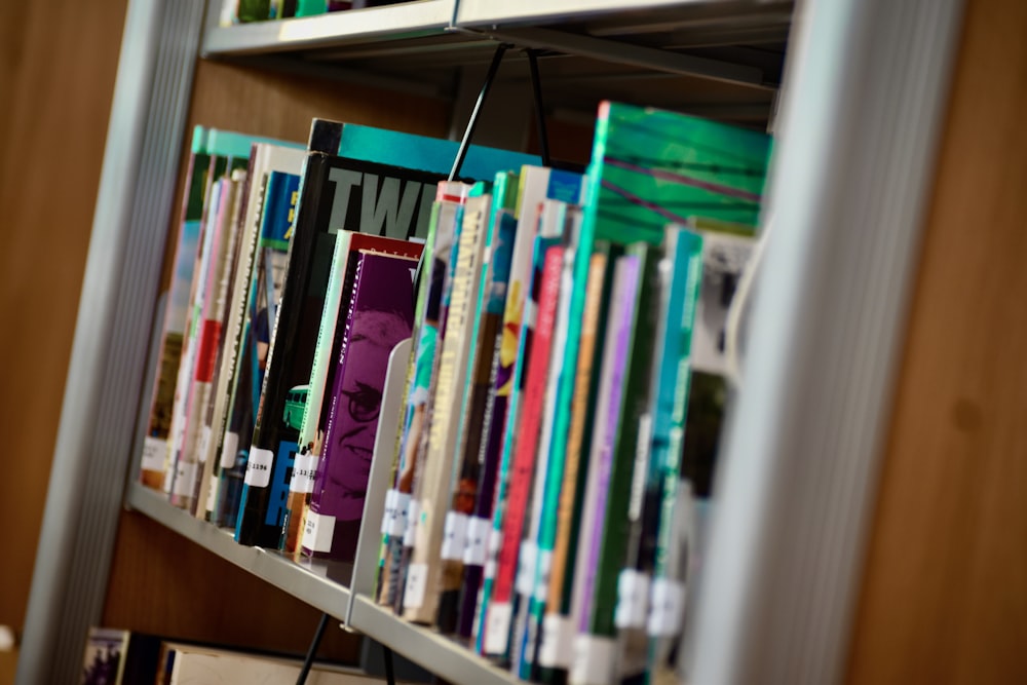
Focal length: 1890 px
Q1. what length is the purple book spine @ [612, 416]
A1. approx. 6.7 inches

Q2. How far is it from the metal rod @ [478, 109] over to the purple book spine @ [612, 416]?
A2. approx. 12.3 inches

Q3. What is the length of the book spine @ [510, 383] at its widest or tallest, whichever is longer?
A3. approx. 9.4 inches

